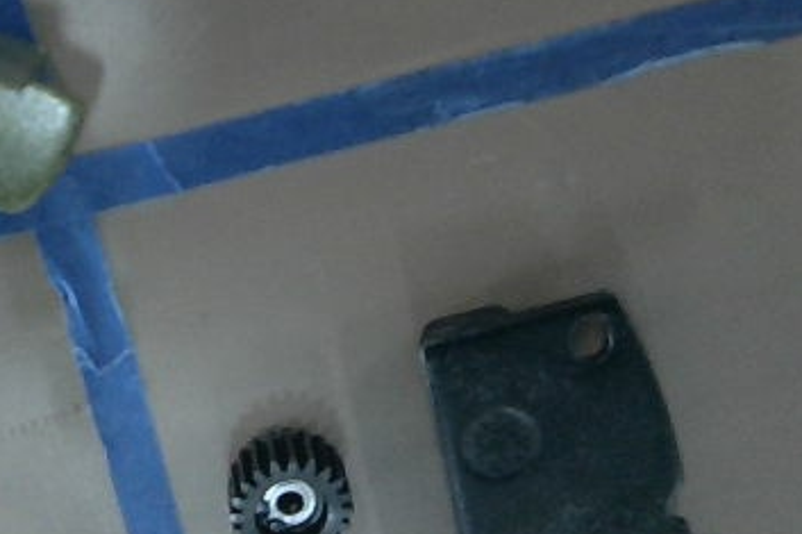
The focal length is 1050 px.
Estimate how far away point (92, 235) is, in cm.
17.6
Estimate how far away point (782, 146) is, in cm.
18.1
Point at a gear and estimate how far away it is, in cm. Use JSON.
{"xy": [289, 503], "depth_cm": 18.8}
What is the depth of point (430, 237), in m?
0.181
